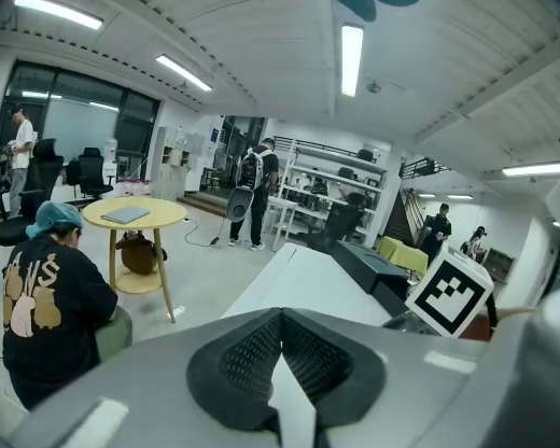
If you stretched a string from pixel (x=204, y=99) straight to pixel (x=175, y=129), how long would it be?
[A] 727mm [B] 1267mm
[B] 1267mm
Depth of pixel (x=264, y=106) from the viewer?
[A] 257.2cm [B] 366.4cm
[B] 366.4cm
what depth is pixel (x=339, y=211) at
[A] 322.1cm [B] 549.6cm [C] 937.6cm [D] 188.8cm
[D] 188.8cm
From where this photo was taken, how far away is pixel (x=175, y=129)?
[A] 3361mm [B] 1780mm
[A] 3361mm
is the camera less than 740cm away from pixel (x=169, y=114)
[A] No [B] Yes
[B] Yes
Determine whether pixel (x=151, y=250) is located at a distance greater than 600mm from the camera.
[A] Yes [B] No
[A] Yes
